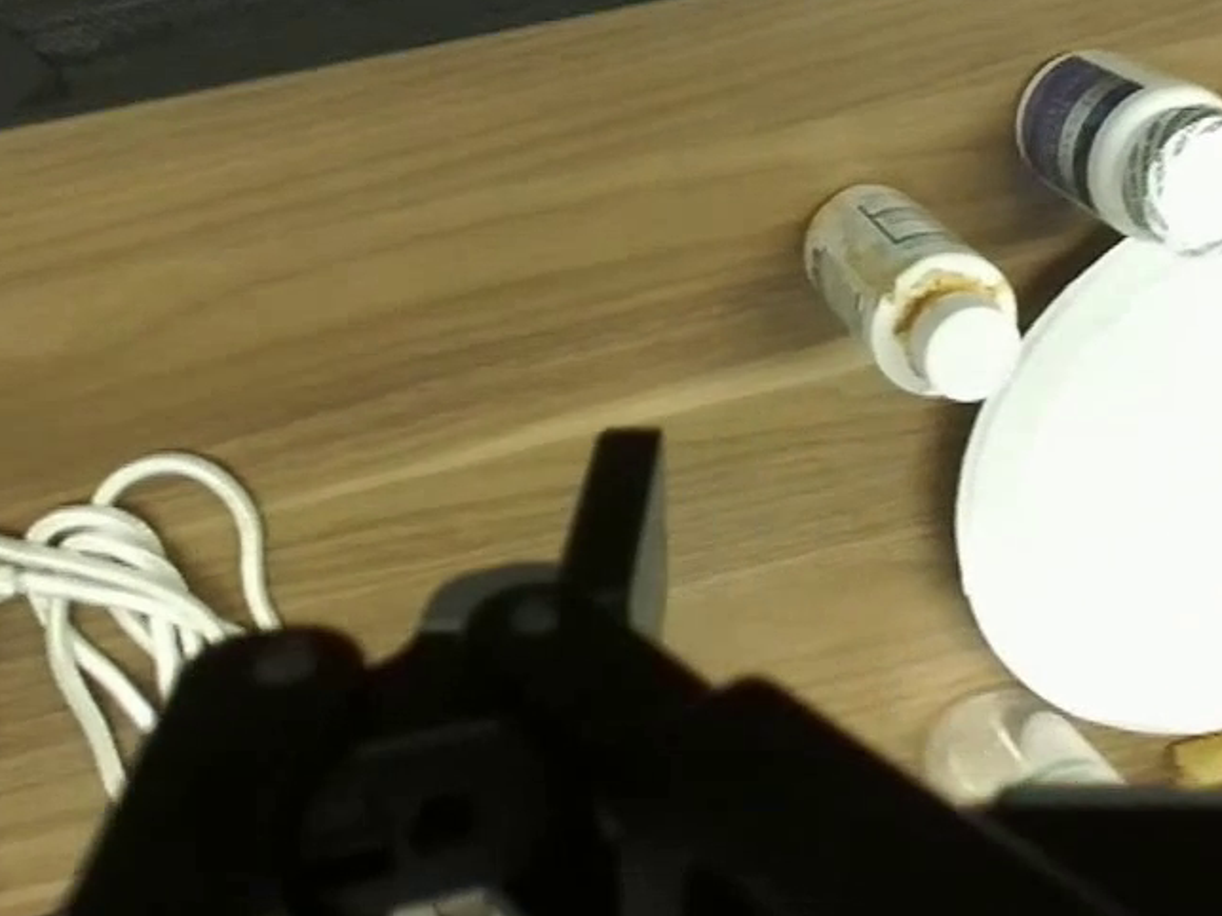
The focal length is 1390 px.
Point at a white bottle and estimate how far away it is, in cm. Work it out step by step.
Position in the image: (920, 301)
Edge pixels: (865, 343), (964, 243)
Apparent size = sqrt((964 - 865)^2 + (343 - 243)^2) = 141 px
Actual size: about 3.8 cm
Depth = focal length * actual size / apparent size = 1390 * 3.8 / 141 = 37.5 cm
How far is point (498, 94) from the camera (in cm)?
40.9
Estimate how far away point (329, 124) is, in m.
0.401
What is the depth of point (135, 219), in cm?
39.8
